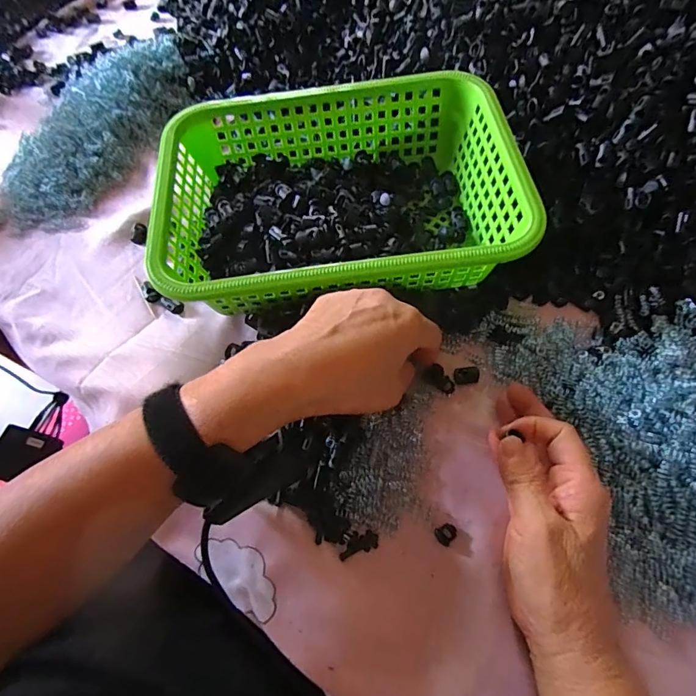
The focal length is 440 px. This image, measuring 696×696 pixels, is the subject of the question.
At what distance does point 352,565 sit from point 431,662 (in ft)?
0.237

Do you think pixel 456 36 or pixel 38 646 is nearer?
pixel 38 646

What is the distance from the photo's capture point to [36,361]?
1.291ft

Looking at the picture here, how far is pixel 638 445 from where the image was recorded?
30.5 centimetres

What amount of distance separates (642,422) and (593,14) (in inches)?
13.52

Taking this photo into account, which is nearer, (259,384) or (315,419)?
(259,384)

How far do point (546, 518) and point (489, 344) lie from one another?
0.533 feet

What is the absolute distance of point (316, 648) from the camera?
0.276 metres

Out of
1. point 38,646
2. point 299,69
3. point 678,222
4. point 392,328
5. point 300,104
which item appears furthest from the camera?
point 299,69

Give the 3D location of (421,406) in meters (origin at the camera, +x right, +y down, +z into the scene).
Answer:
(0.059, 0.047, 0.348)

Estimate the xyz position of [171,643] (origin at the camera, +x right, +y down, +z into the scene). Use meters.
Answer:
(-0.125, 0.209, 0.309)

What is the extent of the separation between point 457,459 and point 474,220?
22.0cm

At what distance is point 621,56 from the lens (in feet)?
1.181

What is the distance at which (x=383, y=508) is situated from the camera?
0.313 meters

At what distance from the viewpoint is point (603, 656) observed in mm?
221

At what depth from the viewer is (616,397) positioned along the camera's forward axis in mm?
323

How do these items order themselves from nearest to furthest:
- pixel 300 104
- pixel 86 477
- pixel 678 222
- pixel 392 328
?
pixel 86 477 < pixel 392 328 < pixel 678 222 < pixel 300 104

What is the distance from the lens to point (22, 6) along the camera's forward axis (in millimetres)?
648

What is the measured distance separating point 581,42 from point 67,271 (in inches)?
20.39

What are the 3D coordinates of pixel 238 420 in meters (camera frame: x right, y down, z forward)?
(-0.057, 0.037, 0.225)

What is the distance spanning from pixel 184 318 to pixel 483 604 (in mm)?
329

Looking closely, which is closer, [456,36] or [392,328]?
[392,328]

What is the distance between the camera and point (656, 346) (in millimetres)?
339
